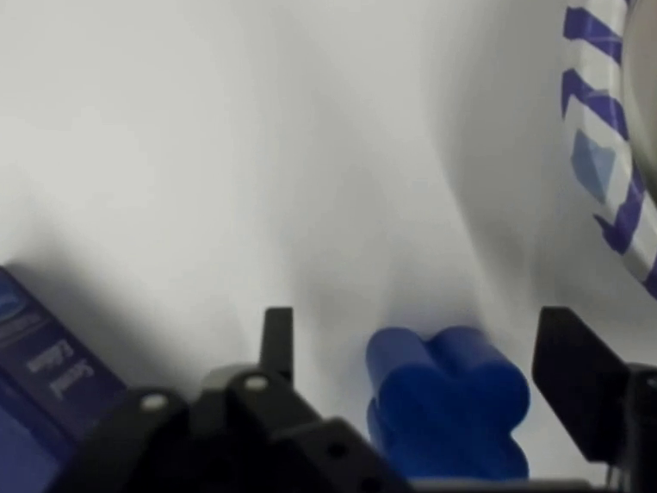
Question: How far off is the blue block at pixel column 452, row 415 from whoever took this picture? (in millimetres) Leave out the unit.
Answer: 158

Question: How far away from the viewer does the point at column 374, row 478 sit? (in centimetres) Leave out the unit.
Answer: 9

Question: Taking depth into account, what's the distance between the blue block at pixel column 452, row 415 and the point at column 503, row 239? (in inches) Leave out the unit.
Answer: 2

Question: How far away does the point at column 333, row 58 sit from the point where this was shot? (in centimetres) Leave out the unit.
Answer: 18

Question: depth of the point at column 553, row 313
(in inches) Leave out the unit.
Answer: 6

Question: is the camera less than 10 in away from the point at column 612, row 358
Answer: yes

